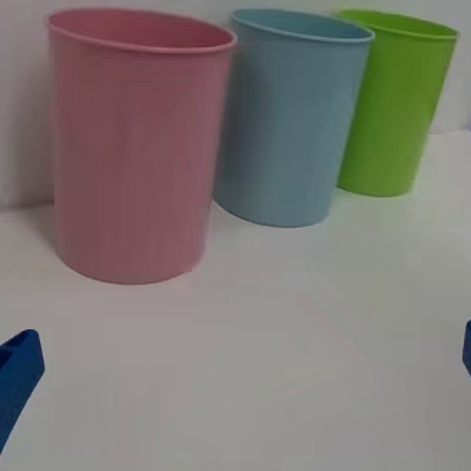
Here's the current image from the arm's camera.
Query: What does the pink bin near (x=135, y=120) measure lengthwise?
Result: The physical length of the pink bin near (x=135, y=120) comes to roughly 10.5 inches.
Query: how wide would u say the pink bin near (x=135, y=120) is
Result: The real-world width of the pink bin near (x=135, y=120) is close to 5.7 inches.
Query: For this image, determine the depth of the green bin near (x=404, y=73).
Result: The z-distance from the camera to the green bin near (x=404, y=73) is 27.1 inches.
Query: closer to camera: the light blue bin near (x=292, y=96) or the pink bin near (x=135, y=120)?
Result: Looking at the light blue bin near (x=292, y=96) and the pink bin near (x=135, y=120), what sits nearer the lens is the pink bin.
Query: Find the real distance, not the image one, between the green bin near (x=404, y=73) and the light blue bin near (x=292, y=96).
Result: The distance separating the green bin near (x=404, y=73) and the light blue bin near (x=292, y=96) is roughly 7.0 inches.
